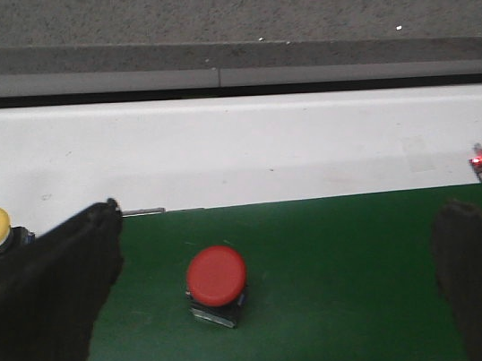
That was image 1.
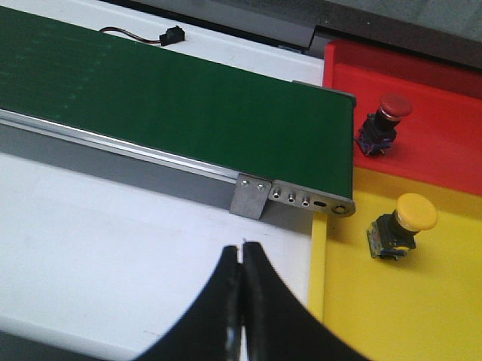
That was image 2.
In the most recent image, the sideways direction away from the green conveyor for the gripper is right.
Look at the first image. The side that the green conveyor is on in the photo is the right.
